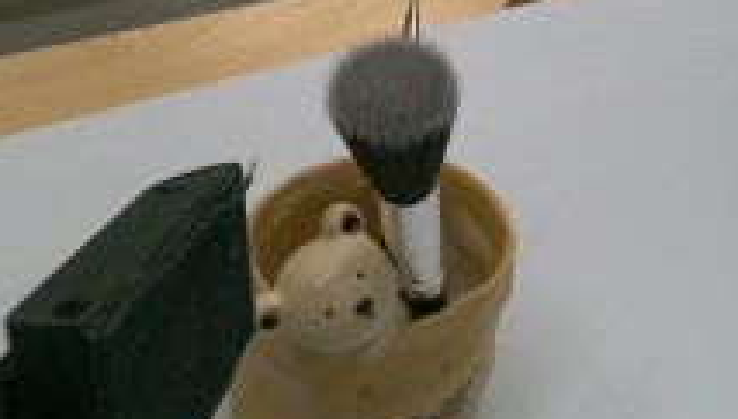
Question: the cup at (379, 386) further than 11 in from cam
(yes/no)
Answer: no

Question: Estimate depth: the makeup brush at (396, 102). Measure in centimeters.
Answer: about 13.1 cm

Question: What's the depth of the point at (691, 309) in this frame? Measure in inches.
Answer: about 11.6 in

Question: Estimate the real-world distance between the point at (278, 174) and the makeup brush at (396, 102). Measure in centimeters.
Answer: about 21.3 cm

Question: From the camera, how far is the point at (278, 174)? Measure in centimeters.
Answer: about 33.9 cm

